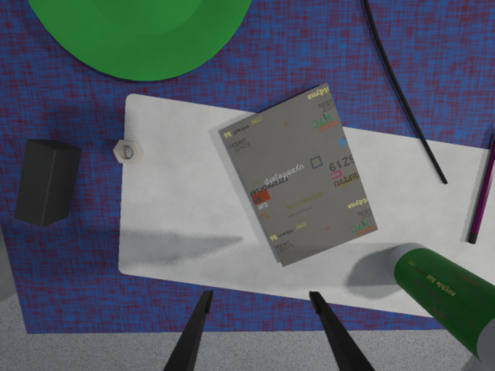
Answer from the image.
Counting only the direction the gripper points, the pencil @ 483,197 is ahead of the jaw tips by 107 mm.
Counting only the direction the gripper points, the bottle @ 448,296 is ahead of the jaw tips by 34 mm.
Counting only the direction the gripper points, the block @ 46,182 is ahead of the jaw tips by 80 mm.
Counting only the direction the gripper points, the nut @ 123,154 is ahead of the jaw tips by 108 mm.
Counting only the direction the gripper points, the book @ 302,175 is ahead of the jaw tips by 102 mm.
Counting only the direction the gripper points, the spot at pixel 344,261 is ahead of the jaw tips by 114 mm.
